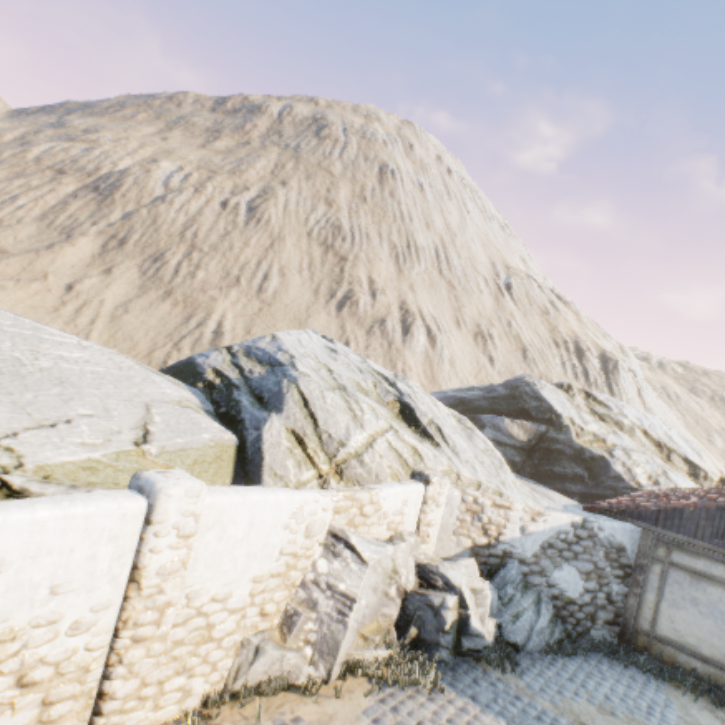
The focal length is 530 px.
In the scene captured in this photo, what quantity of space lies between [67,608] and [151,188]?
54473mm

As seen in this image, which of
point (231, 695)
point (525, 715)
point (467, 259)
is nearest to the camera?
point (231, 695)

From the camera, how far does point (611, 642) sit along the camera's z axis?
12278 mm

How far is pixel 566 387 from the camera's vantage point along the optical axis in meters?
28.2

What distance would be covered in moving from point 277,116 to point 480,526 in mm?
77651

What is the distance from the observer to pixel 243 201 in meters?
55.1

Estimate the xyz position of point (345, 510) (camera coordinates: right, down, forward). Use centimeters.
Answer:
(-24, 263, 962)

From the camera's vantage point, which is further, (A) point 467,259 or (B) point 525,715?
(A) point 467,259

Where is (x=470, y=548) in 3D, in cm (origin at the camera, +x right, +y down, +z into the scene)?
(253, 426, 1204)

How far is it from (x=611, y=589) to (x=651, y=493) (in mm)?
6724

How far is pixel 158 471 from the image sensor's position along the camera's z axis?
23.2 ft

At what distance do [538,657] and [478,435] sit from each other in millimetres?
8446

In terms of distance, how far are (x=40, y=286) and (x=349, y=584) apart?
39273 millimetres

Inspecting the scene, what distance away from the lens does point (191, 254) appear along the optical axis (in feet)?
155

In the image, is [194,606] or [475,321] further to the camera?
[475,321]

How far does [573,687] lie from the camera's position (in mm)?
10244

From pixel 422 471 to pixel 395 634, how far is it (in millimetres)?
3288

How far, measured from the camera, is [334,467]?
12021 millimetres

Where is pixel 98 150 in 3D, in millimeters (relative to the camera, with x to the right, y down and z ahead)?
(-27612, -22697, 60039)

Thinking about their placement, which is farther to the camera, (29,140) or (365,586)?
(29,140)

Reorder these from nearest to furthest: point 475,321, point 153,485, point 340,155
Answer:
point 153,485
point 475,321
point 340,155

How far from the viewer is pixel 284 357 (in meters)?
14.2

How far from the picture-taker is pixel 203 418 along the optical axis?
1173 cm
